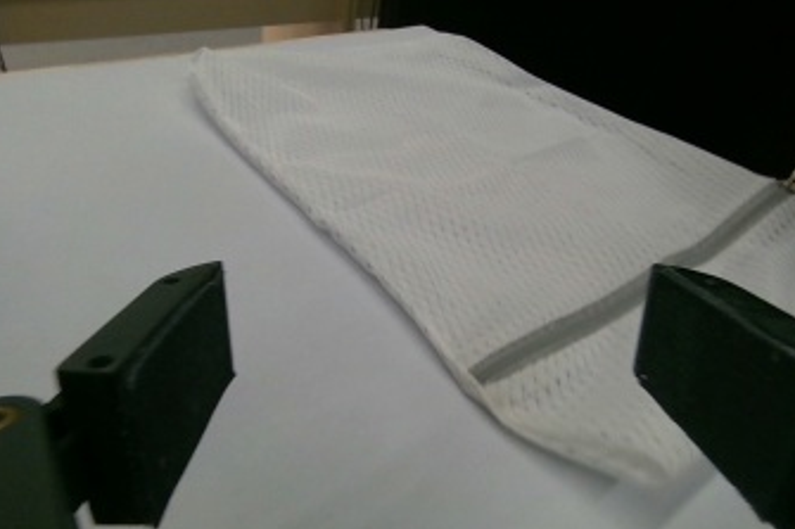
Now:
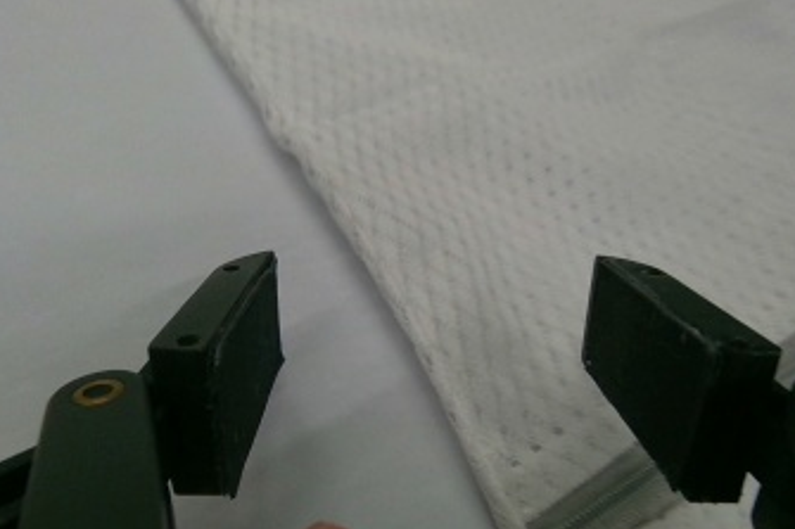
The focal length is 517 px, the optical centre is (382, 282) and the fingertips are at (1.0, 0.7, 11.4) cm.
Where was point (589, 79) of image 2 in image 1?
[484, 184]
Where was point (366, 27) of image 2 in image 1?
[355, 167]
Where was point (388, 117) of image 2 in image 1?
[374, 208]
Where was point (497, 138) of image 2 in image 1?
[434, 215]
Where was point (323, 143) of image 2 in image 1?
[342, 222]
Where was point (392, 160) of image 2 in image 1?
[380, 229]
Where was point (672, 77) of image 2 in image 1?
[533, 181]
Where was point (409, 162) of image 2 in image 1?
[389, 230]
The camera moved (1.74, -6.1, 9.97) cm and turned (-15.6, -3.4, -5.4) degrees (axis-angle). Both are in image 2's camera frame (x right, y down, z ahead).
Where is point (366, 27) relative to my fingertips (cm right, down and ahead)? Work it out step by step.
Same point in image 1: (355, 167)
Lens distortion: small
Corrected for the turn = (355, 167) rotated by (15.6, 3.4, 5.4) degrees = (404, 5)
Disparity in x = 404 - 366 = 38 px
Pixels from centre = 404 - 382 = 22 px
Depth = (focal length * move right - pixels from centre * move ahead) / disparity = (517 * 1.74 - 22 * 9.97) / 38 = (899.58 - 219.34) / 38 = 680.24 / 38 = 17.9 cm
Right of the camera = (x - centre x) * depth / focal length = (366 - 382) * 17.9 / 517 = -0.6 cm
Down from the camera = (y - centre y) * depth / focal length = (27 - 282) * 17.9 / 517 = -8.8 cm
Offset = (right, down, depth) - fingertips = (-0.6, -8.8, 17.9) - (1.0, 0.7, 11.4) = (-1.6, -9.5, 6.5) cm
Between the fingers? no
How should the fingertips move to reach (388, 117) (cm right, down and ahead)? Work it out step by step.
Same point in image 1: (374, 208)
Lens distortion: small
Corrected for the turn = (374, 208) rotated by (15.6, 3.4, 5.4) degrees = (420, 56)
Disparity in y = 56 - 117 = -61 px
Pixels from centre = 56 - 282 = -226 px
Depth = (focal length * move down - pixels from centre * move ahead) / disparity = (517 * (-6.1) - (-226) * 9.97) / (-61) = (-3153.7 - (-2253.22)) / (-61) = -900.48 / (-61) = 14.8 cm
Right of the camera = (x - centre x) * depth / focal length = (388 - 382) * 14.8 / 517 = 0.2 cm
Down from the camera = (y - centre y) * depth / focal length = (117 - 282) * 14.8 / 517 = -4.7 cm
Offset = (right, down, depth) - fingertips = (0.2, -4.7, 14.8) - (1.0, 0.7, 11.4) = (-0.8, -5.4, 3.4) cm
Between the fingers? no
